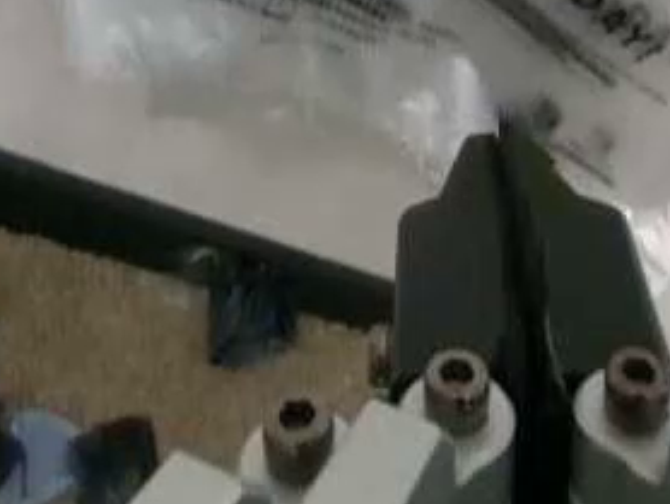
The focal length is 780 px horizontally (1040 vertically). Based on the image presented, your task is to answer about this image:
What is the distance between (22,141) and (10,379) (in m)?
0.105

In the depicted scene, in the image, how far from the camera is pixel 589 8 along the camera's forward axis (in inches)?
14.75

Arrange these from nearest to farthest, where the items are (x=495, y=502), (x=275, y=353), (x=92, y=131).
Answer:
1. (x=495, y=502)
2. (x=92, y=131)
3. (x=275, y=353)

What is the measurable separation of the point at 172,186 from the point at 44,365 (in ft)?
0.361

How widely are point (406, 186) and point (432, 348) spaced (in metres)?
0.443

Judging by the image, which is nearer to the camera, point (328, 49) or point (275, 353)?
point (328, 49)

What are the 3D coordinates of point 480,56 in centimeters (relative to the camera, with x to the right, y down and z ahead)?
(7.8, -7.8, 40.5)

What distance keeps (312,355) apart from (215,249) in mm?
105

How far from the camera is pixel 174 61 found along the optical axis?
36.7cm

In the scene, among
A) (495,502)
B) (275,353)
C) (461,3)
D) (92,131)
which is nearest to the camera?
(495,502)

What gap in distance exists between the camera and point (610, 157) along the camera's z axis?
1.387 feet

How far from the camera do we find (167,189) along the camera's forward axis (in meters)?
0.519

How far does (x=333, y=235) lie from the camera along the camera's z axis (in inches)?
22.39

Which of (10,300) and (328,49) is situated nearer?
(328,49)

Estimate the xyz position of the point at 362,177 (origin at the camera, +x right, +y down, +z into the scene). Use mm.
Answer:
(20, -38, 528)

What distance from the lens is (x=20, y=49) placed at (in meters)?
0.435

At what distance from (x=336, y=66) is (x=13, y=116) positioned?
0.196 metres

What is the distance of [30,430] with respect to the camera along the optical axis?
48.2 centimetres

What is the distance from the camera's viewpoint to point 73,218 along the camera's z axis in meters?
0.520

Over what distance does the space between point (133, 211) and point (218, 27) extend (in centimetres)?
18.0

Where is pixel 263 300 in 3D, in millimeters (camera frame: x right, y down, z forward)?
(-49, 25, 578)

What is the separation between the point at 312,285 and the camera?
602mm
